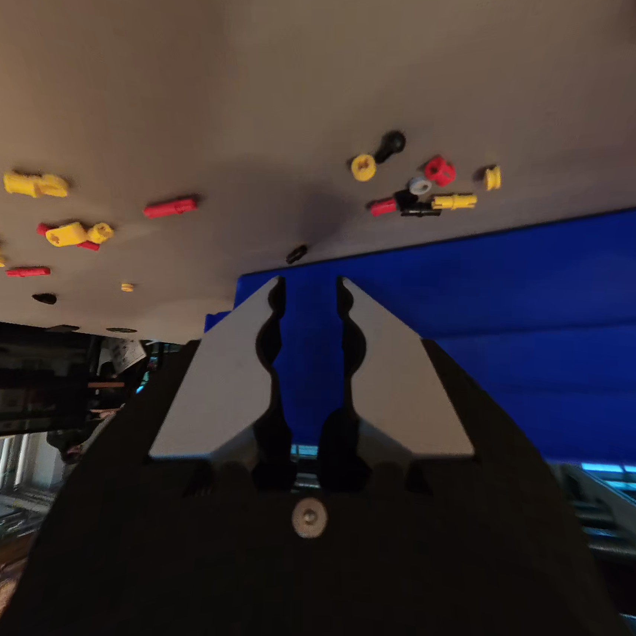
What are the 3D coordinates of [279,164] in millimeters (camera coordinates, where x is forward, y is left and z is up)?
(101, 13, 53)

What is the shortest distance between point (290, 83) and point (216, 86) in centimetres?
1.9

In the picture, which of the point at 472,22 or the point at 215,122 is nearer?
the point at 472,22

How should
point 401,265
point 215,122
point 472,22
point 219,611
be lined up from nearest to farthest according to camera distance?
point 219,611
point 472,22
point 215,122
point 401,265

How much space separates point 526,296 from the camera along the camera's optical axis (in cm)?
13.6

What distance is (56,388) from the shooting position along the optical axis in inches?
64.70

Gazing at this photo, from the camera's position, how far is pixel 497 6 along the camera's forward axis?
59 millimetres

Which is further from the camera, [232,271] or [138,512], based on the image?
[232,271]

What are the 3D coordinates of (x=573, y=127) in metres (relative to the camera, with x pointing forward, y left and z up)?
(0.089, -0.076, 0.057)

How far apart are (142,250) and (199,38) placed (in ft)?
0.409

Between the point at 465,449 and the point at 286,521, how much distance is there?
4.0cm

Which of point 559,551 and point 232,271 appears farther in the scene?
point 232,271

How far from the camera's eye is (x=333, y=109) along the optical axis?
0.081 meters

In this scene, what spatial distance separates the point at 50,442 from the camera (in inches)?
141.70

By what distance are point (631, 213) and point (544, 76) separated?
9.9 cm

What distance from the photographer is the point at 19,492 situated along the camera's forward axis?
461.9cm

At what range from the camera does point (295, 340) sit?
0.169m

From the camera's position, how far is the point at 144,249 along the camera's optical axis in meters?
0.162

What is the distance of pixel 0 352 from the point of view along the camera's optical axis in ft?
4.698

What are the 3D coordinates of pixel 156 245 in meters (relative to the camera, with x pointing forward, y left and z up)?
(0.158, 0.086, 0.039)

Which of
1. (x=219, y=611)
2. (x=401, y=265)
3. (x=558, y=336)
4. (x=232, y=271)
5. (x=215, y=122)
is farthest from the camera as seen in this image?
(x=232, y=271)

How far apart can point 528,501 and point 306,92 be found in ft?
0.337

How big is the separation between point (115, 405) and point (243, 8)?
10.053 feet
